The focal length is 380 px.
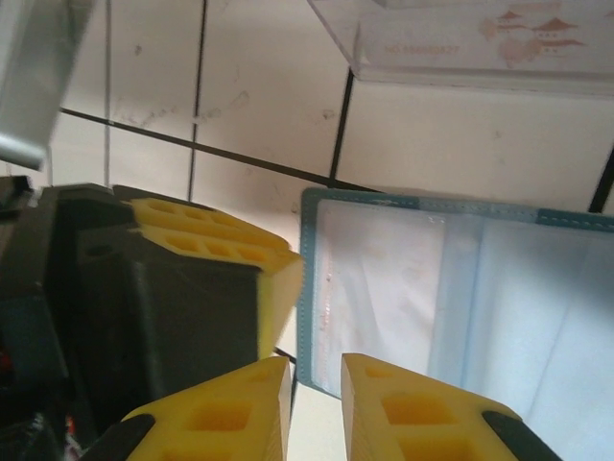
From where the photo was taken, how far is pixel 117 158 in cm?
28.0

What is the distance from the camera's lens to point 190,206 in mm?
148

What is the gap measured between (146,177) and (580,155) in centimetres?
24.5

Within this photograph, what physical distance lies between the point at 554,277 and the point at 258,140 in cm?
14.6

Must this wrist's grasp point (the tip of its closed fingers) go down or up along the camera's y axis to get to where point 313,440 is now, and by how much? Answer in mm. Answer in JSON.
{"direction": "down", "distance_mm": 79}

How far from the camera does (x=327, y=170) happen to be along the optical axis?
7.00 inches

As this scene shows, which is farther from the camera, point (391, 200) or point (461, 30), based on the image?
point (391, 200)

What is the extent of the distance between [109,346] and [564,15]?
0.545 ft

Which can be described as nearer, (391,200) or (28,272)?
(28,272)

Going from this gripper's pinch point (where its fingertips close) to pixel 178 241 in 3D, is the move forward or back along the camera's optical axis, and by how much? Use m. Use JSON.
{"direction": "forward", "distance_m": 0.021}

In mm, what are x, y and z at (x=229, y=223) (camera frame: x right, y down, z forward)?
(-30, -4, 150)

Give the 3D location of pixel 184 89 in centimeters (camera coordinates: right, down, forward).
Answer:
(-7.3, -8.7, 22.6)

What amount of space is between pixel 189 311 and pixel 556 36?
141mm

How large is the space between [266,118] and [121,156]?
0.465 feet

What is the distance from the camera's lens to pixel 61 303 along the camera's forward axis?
0.085 meters

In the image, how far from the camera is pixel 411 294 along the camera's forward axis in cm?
16.1

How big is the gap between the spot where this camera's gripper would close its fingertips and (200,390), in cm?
3.1

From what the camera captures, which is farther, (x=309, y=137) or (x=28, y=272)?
(x=309, y=137)

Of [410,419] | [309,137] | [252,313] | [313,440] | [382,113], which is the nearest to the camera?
[410,419]

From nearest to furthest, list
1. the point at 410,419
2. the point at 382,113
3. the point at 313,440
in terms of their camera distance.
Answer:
the point at 410,419 → the point at 382,113 → the point at 313,440

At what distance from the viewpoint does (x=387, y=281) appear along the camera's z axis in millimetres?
166

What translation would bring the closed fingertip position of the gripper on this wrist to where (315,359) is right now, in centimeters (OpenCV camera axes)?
(0.2, 3.0, 10.1)

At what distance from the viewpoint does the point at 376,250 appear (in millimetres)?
167

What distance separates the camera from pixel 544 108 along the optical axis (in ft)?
0.412

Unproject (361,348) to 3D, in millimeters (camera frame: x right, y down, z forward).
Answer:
(26, 53, 178)

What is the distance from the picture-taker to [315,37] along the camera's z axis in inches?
6.72

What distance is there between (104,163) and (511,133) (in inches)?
11.03
